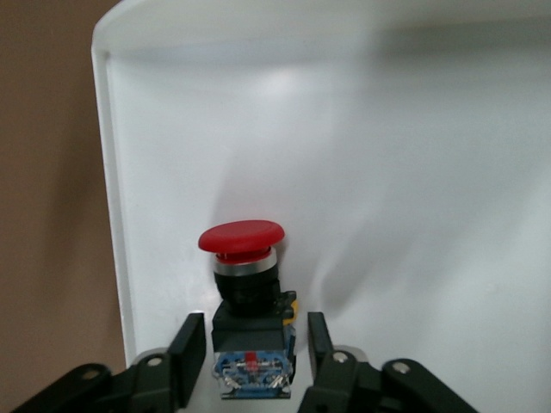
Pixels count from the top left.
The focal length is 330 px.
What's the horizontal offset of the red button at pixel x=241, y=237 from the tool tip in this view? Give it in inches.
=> Left: 0.2 inches.
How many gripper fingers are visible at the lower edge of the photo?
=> Two gripper fingers.
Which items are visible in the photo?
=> A red push button switch, a white tray, black gripper fingers and a brown surface.
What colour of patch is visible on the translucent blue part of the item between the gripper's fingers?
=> There is a red patch on the translucent blue part.
